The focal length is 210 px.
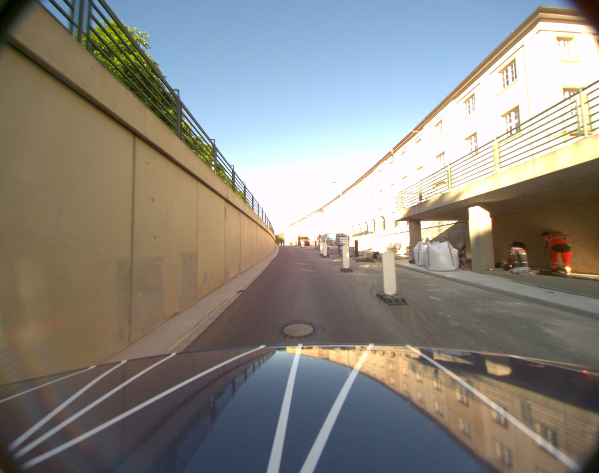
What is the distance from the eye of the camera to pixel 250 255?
433 inches

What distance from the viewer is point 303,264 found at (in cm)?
1340

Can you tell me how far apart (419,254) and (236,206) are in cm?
854

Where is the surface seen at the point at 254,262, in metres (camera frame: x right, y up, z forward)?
(-2.67, -1.35, 12.02)

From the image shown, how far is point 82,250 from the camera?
2379mm

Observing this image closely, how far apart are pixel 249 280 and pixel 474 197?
8.57 meters

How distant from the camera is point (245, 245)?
10.1 m

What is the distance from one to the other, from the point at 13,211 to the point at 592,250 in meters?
14.1

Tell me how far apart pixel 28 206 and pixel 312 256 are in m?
18.4

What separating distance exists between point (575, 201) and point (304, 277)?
974 centimetres

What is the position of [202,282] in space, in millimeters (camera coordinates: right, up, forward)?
(-2506, -1103, 5381)

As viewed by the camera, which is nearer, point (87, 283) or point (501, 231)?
point (87, 283)

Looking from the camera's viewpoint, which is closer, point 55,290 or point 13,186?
point 13,186

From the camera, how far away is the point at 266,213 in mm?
18431

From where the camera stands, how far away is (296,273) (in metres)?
10.4

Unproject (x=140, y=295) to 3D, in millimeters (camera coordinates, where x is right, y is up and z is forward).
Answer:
(-2488, -885, 3264)

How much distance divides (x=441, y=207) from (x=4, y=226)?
1098 cm

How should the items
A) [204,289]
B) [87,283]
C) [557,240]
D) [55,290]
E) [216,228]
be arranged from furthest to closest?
1. [557,240]
2. [216,228]
3. [204,289]
4. [87,283]
5. [55,290]

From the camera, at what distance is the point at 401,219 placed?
12.1m

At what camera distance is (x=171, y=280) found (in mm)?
4053

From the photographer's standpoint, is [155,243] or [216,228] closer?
[155,243]

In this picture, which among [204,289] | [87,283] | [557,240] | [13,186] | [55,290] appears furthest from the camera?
[557,240]

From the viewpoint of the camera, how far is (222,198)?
6.72 m
